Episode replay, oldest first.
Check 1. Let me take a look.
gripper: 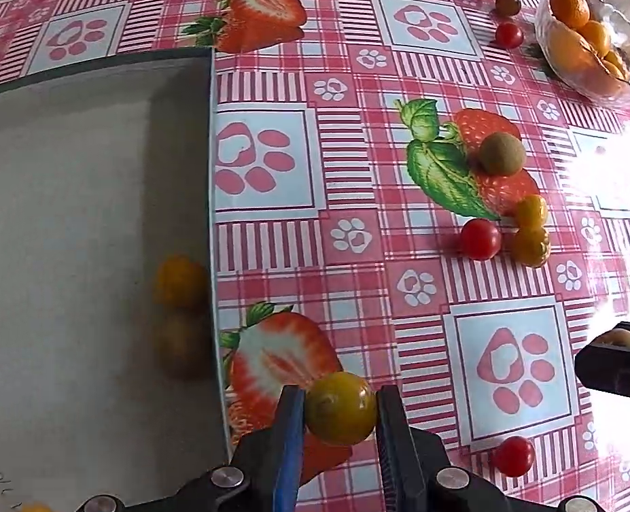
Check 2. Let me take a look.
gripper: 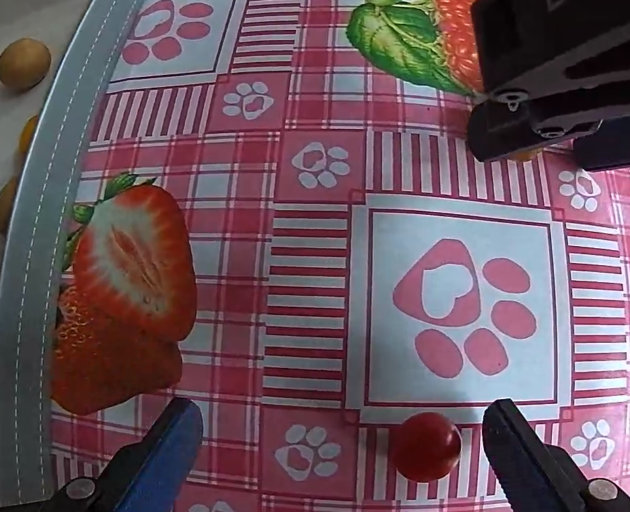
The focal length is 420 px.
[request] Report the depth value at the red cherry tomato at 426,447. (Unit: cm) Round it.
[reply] 10
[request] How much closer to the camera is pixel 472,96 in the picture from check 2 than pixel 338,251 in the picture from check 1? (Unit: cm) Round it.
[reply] 5
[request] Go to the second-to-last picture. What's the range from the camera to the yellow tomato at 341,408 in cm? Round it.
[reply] 11
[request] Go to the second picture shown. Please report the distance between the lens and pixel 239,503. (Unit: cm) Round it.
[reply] 11
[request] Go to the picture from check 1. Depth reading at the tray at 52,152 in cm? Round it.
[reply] 20
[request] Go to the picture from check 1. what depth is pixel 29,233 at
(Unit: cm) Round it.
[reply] 18
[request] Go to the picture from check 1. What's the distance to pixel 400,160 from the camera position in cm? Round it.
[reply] 22
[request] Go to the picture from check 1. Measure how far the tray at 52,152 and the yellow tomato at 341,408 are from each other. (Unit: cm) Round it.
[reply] 21
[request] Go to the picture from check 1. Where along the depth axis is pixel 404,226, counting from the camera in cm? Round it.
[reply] 21
